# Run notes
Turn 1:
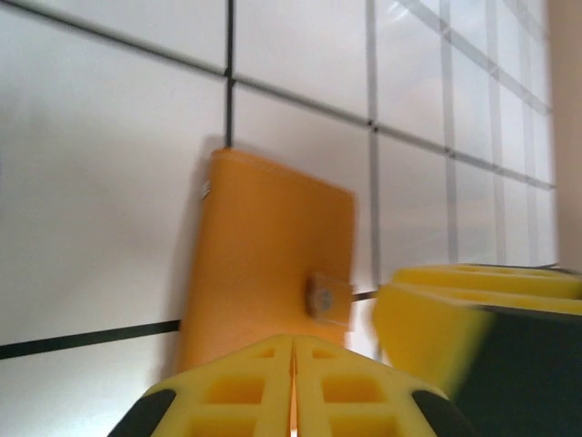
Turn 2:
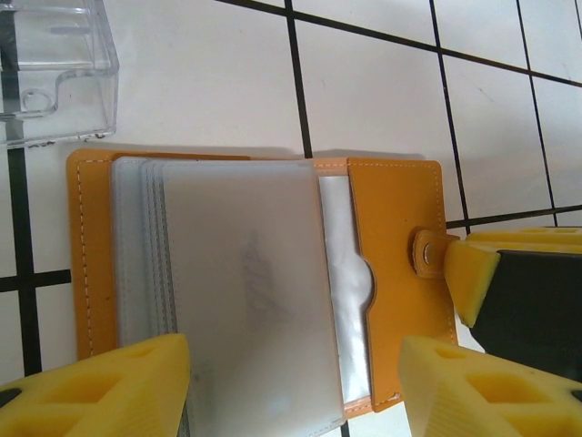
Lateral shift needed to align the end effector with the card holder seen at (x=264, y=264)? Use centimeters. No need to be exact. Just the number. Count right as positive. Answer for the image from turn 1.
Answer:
-1
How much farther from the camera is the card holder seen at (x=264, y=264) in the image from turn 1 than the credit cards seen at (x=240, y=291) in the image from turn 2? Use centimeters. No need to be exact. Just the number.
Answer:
2
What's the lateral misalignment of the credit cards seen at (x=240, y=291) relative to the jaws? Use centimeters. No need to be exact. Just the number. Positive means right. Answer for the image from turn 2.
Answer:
-2
